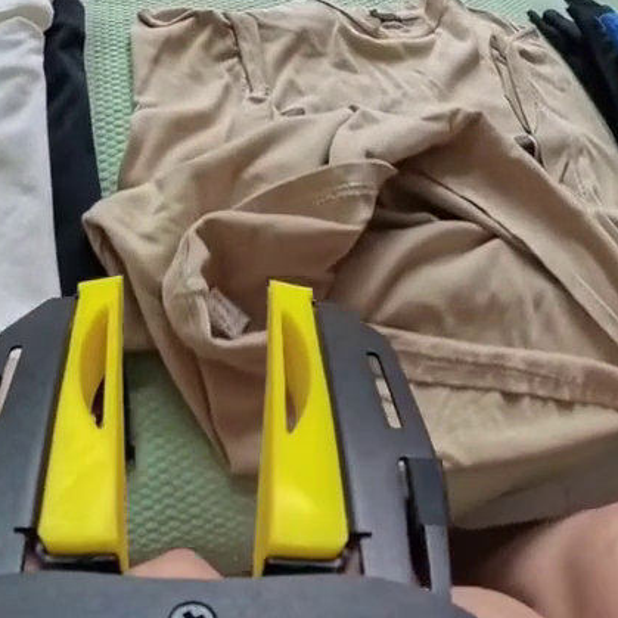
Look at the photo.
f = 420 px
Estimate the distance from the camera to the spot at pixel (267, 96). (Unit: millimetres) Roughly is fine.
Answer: 294
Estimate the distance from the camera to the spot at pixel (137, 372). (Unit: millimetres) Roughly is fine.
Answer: 216
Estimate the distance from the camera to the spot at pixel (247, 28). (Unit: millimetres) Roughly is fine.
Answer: 306
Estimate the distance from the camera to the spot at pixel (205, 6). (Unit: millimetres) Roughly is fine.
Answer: 317
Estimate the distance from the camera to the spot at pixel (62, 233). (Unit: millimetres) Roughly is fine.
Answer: 200
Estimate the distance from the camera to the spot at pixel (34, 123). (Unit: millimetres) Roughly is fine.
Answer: 192
